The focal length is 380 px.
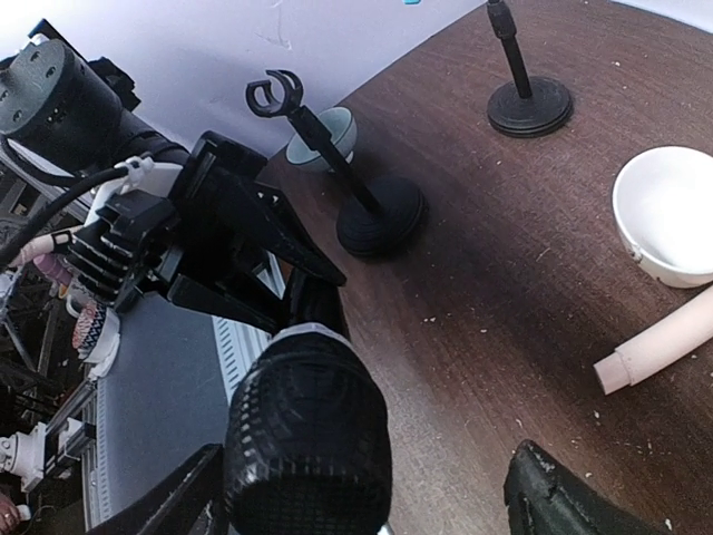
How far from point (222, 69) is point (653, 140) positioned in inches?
26.24

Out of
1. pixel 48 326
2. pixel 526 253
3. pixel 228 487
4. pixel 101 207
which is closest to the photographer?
pixel 228 487

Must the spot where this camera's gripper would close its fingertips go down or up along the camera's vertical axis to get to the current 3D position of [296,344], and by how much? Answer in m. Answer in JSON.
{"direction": "up", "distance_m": 0.032}

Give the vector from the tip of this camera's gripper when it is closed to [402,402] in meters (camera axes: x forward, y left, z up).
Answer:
(0.222, -0.034, -0.066)

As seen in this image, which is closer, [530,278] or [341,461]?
[341,461]

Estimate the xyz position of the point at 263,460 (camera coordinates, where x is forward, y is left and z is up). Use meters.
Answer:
(0.068, 0.020, -0.040)

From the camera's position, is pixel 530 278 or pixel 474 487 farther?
pixel 530 278

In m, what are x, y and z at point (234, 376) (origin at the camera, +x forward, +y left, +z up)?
(0.429, 0.155, -0.135)

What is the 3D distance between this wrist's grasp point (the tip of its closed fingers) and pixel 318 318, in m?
0.092

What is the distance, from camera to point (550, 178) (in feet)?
1.141

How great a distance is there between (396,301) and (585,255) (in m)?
0.186

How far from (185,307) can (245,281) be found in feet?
0.130

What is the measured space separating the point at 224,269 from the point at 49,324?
4309 mm

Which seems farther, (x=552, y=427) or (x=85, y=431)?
(x=85, y=431)

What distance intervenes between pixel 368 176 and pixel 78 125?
37.8 cm

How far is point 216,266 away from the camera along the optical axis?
0.204 metres

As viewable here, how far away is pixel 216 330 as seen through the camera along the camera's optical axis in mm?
493

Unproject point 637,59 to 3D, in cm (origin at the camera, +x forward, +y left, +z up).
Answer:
(35.6, -36.5, 27.1)

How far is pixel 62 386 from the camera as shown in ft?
8.559

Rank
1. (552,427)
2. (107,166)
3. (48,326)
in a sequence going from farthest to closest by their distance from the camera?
(48,326) → (552,427) → (107,166)

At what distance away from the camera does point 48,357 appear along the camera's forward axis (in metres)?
2.704

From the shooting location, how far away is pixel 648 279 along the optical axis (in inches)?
9.83

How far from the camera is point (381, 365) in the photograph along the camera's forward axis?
345mm

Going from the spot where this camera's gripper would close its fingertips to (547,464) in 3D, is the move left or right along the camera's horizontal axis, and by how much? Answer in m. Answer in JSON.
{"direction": "right", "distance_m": 0.042}

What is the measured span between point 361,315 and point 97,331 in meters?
0.571

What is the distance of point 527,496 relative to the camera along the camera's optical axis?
0.078 metres

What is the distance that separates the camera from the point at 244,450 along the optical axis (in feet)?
0.235
